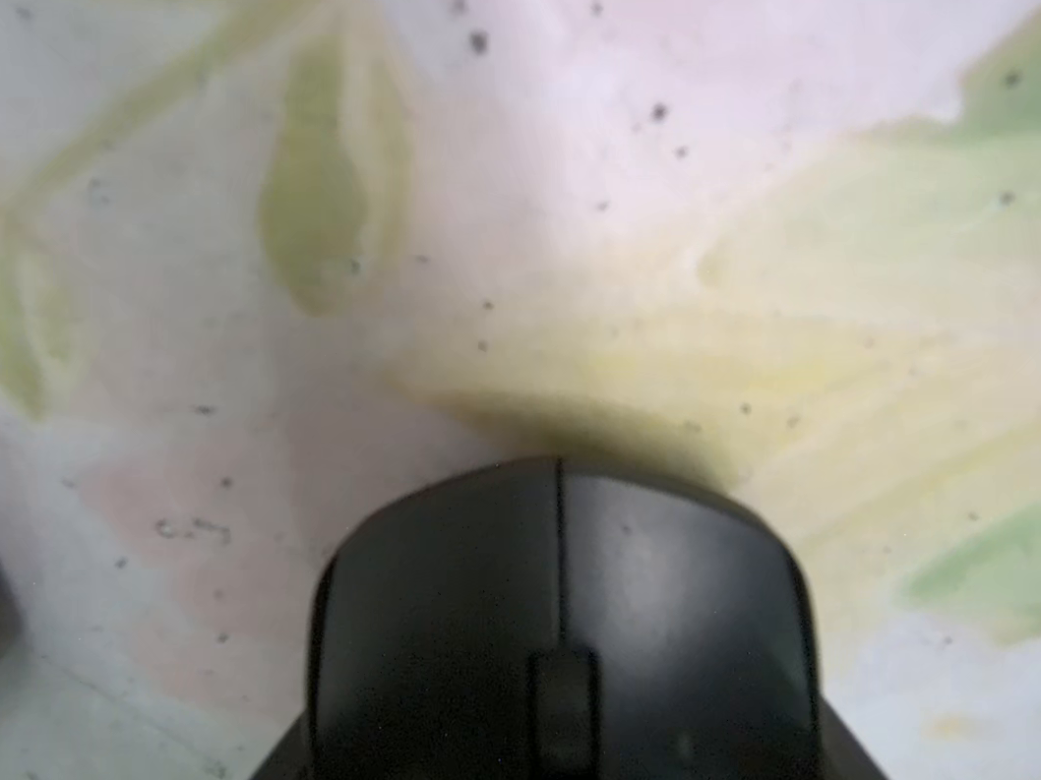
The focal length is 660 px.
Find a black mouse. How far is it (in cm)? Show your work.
Position in the image: (464, 640)
Edges: (307, 710), (817, 710)
Size in pixels = 817 − 307 = 510 px
Real size ≈ 5.6 cm
Depth = focal length × real size / size in pixels = 660 × 5.6 / 510 = 7.2 cm
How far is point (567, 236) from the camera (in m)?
0.069
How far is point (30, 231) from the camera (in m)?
0.070
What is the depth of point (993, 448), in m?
0.078
